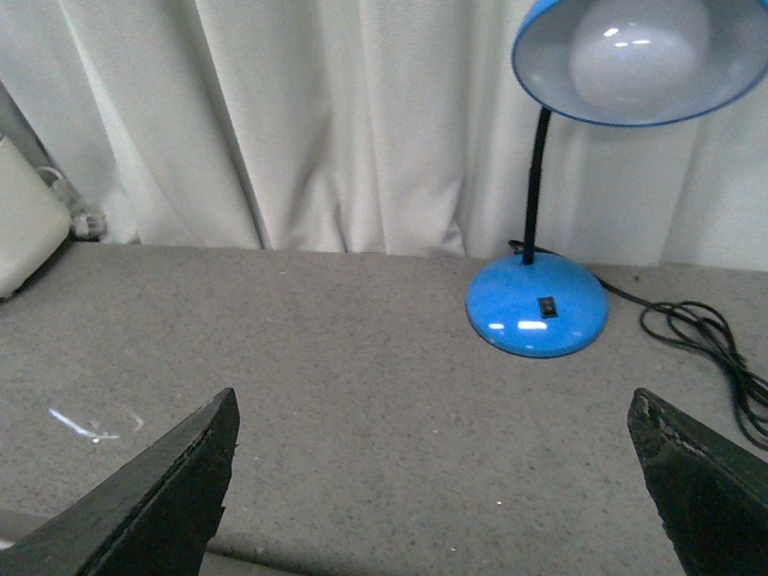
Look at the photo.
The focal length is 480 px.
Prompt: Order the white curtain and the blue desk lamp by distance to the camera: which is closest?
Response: Going with the blue desk lamp.

